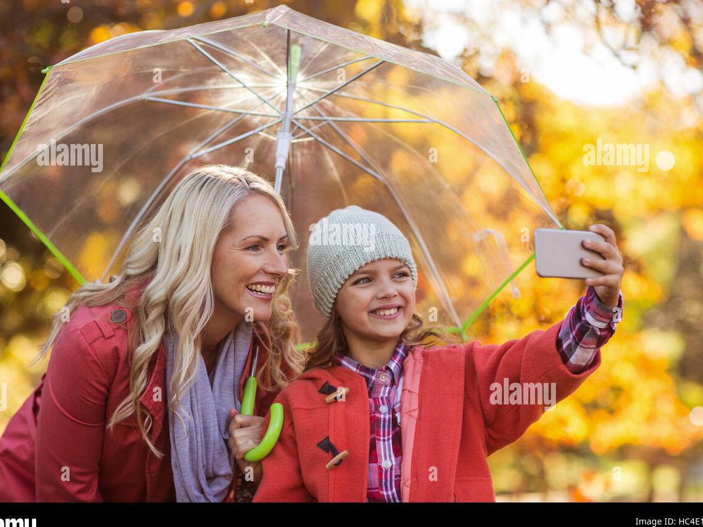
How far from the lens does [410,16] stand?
483 centimetres

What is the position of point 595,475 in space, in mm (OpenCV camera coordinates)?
(2664, 2314, 7575)

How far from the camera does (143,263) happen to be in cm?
257

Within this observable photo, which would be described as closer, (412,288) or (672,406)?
(412,288)

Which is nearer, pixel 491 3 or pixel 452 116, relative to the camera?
pixel 452 116

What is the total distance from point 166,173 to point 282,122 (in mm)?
554

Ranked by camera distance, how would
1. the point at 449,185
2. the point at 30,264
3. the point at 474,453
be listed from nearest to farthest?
the point at 474,453, the point at 449,185, the point at 30,264

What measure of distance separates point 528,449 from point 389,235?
4.96 metres

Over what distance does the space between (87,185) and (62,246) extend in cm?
26

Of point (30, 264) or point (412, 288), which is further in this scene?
point (30, 264)

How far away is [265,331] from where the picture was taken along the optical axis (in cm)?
276

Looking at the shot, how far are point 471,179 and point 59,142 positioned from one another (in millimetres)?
1545

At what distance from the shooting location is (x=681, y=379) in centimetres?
1275

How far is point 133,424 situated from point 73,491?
0.29 metres

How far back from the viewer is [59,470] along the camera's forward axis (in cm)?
230

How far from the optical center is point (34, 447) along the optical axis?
8.25 feet

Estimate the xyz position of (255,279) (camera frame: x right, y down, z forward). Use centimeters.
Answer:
(-34, 5, 242)

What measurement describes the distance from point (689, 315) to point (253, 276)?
12.9 meters

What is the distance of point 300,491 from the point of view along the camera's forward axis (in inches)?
90.3

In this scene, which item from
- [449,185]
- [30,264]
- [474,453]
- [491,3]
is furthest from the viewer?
[30,264]

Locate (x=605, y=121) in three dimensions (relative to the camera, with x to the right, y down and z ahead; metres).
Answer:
(2.01, -1.12, 5.47)

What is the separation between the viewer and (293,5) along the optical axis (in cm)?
508

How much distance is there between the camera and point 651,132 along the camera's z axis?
6.30 metres
